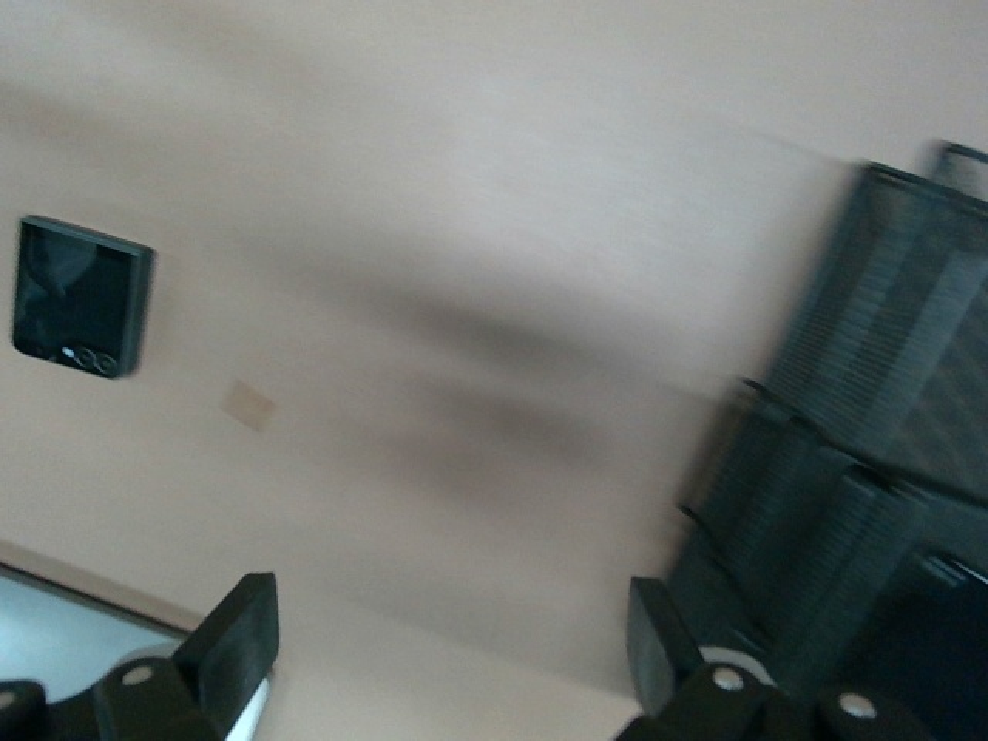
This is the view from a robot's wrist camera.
Relative to the jaws, the side-to-side position of the small squarish black phone is 237mm left.
The axial distance from the jaws to the small squarish black phone is 206mm.
Seen from the wrist camera, the small squarish black phone sits off the gripper axis vertically, at 83mm up.
